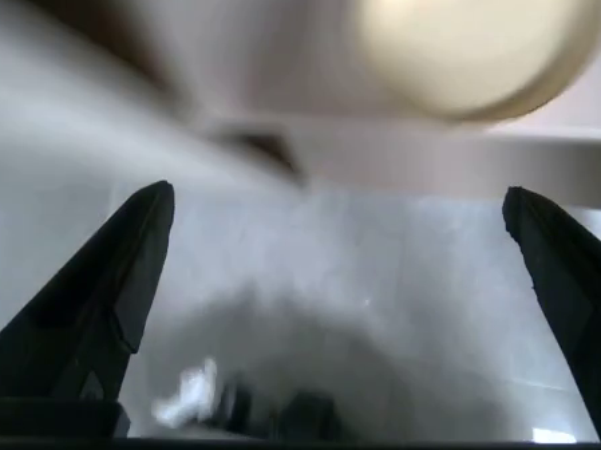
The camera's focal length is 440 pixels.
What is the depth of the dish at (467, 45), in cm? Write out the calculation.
True span ≈ 14.4 cm
Edges: (356, 45), (598, 45)
Span in the image = 598 − 356 = 242 px
Distance = focal length × true span / span in the image = 440 × 14.4 / 242 = 26.2 cm
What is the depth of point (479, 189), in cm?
53.9
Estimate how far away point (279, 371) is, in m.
0.714
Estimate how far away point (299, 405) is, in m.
0.691
